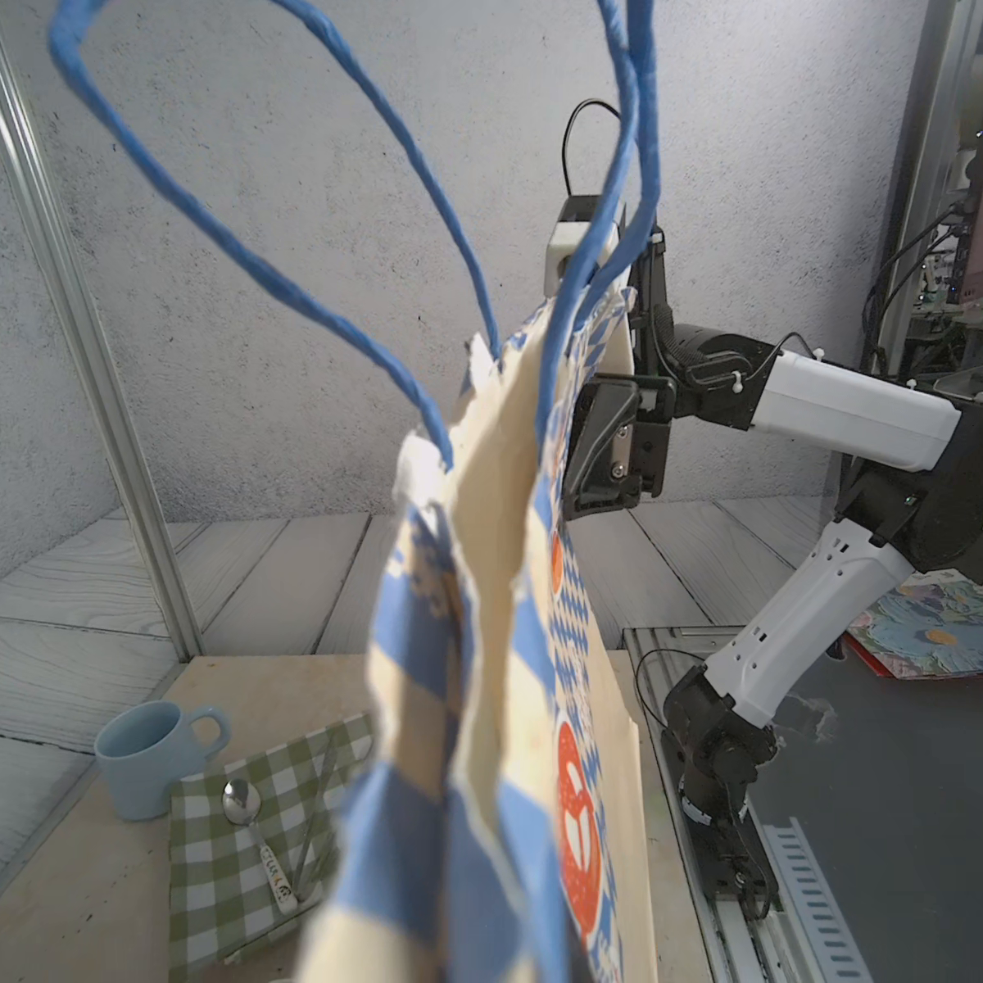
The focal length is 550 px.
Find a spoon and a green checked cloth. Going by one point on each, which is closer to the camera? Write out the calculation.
Spoon: pixel (241, 800), depth ~ 60.1 cm
Green checked cloth: pixel (224, 919), depth ~ 50.6 cm
Comparison: 50.6 < 60.1
Closer: green checked cloth
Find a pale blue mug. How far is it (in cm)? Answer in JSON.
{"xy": [148, 745], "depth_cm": 64.5}
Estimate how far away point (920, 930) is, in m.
0.481
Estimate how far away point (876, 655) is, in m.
0.757
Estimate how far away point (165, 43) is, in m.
0.593
